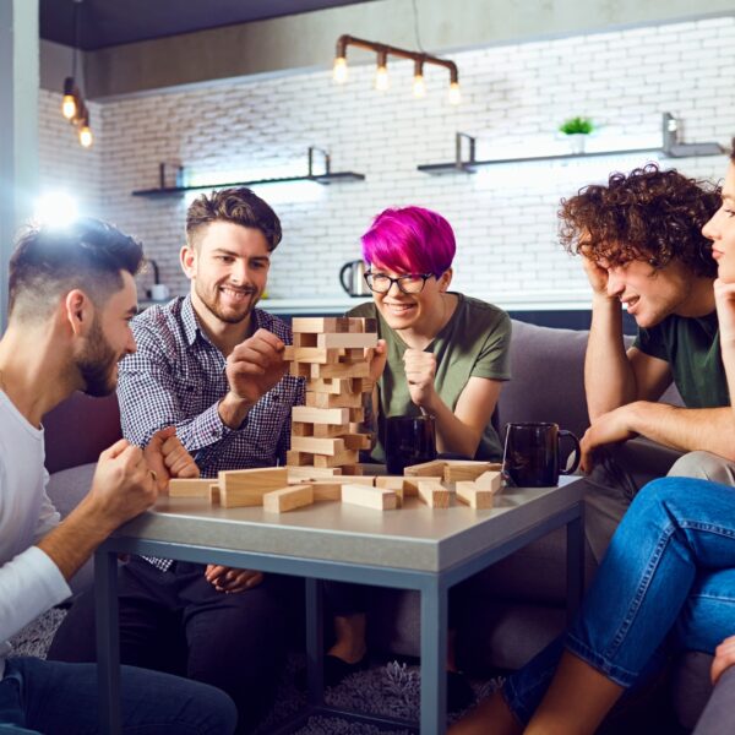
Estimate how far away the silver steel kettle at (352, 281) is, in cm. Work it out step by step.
Endpoints: (349, 261), (357, 298)
Actual size ≈ 28.6 cm
Size in the image = sqrt((357 - 349)^2 + (298 - 261)^2) = 38 px
Focal length ≈ 970 px
Depth = focal length * actual size / size in the image = 970 * 28.6 / 38 = 730.1 cm
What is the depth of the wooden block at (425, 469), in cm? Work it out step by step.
Endpoints: (404, 468), (444, 470)
Actual size ≈ 6.6 cm
Size in the image = sqrt((444 - 404)^2 + (470 - 468)^2) = 40 px
Depth = focal length * actual size / size in the image = 970 * 6.6 / 40 = 160.1 cm
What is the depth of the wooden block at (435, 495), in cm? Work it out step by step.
Endpoints: (417, 493), (449, 493)
Actual size ≈ 4.7 cm
Size in the image = 449 - 417 = 32 px
Depth = focal length * actual size / size in the image = 970 * 4.7 / 32 = 142.5 cm
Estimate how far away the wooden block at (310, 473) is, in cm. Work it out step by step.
Endpoints: (287, 474), (342, 475)
Actual size ≈ 9.4 cm
Size in the image = sqrt((342 - 287)^2 + (475 - 474)^2) = 55 px
Depth = focal length * actual size / size in the image = 970 * 9.4 / 55 = 165.8 cm
